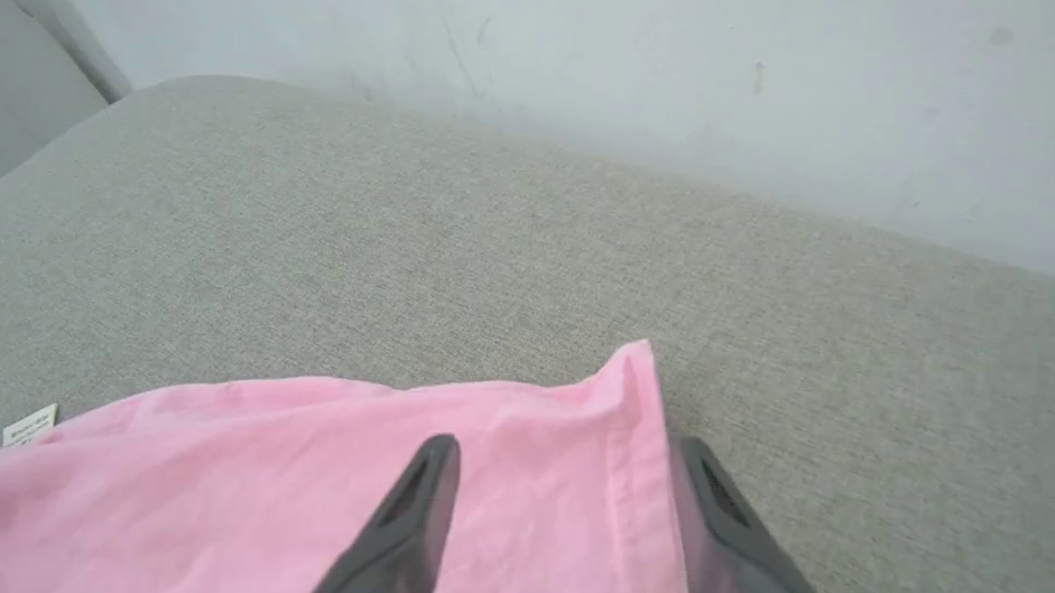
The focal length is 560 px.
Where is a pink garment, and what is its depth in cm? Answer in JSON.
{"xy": [95, 559], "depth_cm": 17.6}
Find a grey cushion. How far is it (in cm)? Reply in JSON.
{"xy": [1002, 445], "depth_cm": 18.9}
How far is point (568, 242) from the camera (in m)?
0.273
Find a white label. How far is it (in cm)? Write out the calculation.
Position in the image: (36, 423)
Endpoints: (3, 442), (55, 415)
Apparent size = √((55 − 3)² + (442 − 415)²) = 59 px
Physical size ≈ 2.6 cm
Distance from the camera = focal length × physical size ÷ apparent size = 560 × 2.6 ÷ 59 = 24.7 cm
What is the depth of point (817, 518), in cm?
17.8
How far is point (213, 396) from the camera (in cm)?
21.9
